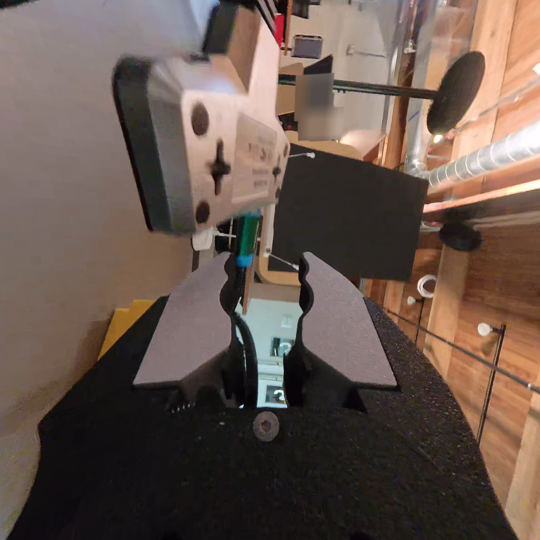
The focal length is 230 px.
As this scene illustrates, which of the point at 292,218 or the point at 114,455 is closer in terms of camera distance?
the point at 114,455

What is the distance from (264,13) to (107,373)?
0.141m

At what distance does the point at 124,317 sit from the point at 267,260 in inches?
13.02

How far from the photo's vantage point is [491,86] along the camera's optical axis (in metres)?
2.686

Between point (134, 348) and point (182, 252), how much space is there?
381mm

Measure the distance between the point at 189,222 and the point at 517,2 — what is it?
490.5cm

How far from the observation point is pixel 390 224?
60.8 cm

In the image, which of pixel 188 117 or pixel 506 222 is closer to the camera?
pixel 188 117

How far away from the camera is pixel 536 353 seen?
83.29 inches

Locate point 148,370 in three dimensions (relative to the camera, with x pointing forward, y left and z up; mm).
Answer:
(65, 35, -29)

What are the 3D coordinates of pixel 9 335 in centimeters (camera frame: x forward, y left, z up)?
(14.4, 16.5, -4.2)

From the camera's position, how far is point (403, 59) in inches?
138.63

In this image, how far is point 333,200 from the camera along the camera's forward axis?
1.789 ft

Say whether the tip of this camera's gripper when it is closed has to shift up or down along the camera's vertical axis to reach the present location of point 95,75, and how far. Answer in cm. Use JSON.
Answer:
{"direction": "up", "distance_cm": 15.4}

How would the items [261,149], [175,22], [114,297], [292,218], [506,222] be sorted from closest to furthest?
[261,149] → [114,297] → [175,22] → [292,218] → [506,222]

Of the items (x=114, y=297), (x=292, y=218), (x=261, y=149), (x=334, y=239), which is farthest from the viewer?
(x=334, y=239)

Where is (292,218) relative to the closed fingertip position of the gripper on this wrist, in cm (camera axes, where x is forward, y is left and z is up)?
(37.7, -5.4, 11.1)

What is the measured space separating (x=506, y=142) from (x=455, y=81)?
2.833 feet

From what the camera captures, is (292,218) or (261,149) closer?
(261,149)

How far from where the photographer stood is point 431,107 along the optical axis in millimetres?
1520

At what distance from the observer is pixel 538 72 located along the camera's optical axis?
2172 millimetres

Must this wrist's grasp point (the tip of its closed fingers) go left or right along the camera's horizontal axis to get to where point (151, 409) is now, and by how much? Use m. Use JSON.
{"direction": "left", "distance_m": 0.028}

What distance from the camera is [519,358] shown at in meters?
2.251

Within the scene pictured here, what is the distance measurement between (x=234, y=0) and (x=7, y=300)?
0.650 feet

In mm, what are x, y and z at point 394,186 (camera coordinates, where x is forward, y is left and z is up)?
(592, -326, 218)

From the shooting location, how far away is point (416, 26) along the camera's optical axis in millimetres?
3466

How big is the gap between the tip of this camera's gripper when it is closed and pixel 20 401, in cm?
19.7
